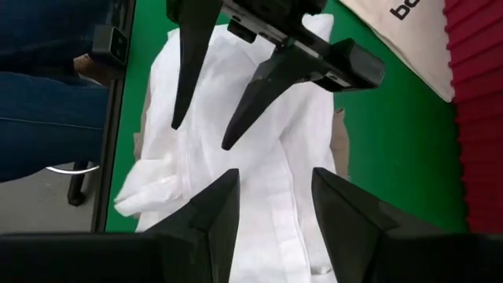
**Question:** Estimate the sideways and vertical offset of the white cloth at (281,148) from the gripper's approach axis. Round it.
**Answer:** Right: 3 centimetres, down: 5 centimetres.

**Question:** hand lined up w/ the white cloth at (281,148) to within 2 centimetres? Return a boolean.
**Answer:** False

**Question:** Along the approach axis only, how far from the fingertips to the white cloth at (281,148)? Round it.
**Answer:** 17 centimetres.

